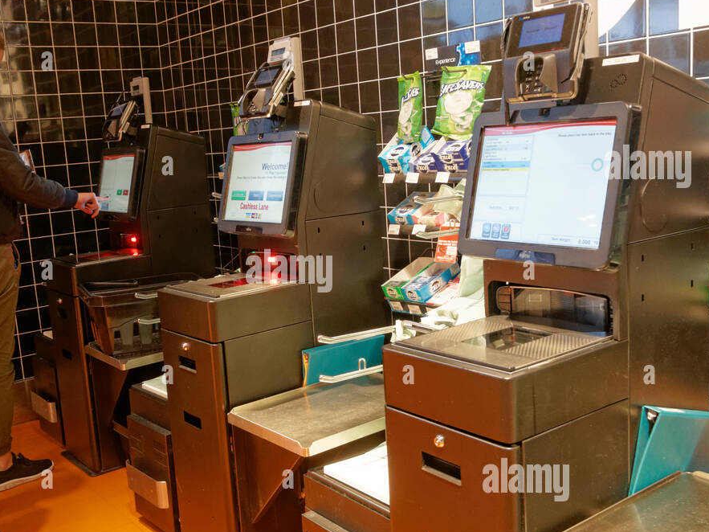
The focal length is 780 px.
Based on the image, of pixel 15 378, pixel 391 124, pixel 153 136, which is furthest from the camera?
pixel 15 378

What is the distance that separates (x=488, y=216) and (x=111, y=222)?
2.91 metres

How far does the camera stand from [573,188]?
1.90m

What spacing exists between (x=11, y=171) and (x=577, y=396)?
2803mm

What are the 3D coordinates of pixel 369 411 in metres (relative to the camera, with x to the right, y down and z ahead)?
(0.05, 0.48, 2.57)

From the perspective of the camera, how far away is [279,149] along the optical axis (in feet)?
9.69

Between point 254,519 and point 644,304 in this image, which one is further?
point 254,519

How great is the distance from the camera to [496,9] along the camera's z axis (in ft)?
9.28

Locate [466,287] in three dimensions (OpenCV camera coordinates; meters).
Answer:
(0.38, 0.07, 2.68)

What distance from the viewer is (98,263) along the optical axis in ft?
12.6

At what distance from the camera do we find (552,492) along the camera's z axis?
5.56ft

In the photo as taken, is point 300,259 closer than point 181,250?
Yes

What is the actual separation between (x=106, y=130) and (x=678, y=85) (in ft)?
10.8

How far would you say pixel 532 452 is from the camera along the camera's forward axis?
1648 mm

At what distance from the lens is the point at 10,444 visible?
150 inches

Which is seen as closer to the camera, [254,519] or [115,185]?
[254,519]

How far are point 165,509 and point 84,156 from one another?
261 cm

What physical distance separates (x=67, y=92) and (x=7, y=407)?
2087mm

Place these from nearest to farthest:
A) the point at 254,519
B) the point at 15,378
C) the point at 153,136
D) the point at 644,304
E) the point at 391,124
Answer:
the point at 644,304, the point at 254,519, the point at 391,124, the point at 153,136, the point at 15,378

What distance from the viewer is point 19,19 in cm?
464

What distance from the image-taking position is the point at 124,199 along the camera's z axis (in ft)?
13.5

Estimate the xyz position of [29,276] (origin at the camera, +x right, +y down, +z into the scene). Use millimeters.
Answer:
(-2052, 66, 4749)

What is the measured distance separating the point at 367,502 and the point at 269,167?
4.57ft
